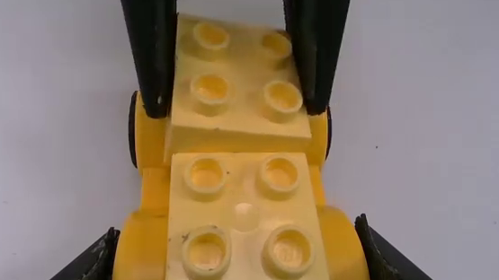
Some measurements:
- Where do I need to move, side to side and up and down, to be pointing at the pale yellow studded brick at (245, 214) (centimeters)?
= right: 0.4, up: 2.2
